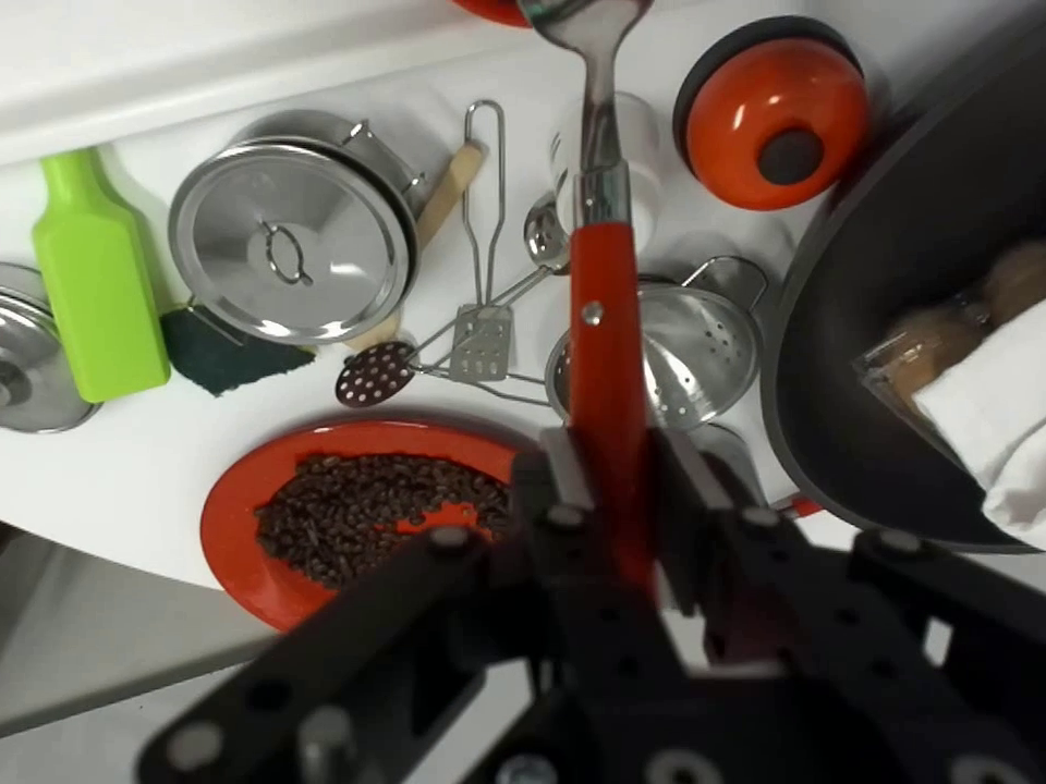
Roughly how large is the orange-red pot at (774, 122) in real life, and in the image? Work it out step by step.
Real size ≈ 6.9 cm
Opposite edges: (719, 41), (827, 186)
Apparent size = √((827 - 719)² + (186 - 41)²) = 181 px
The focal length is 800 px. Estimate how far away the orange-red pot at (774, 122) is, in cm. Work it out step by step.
Depth = focal length · real size / apparent size = 800 · 6.9 / 181 = 30.5 cm
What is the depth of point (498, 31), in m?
0.291
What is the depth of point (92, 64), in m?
0.325
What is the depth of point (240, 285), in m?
0.355
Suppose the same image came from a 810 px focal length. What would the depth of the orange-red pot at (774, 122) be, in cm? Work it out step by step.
Depth = focal length · real size / apparent size = 810 · 6.9 / 181 = 30.9 cm
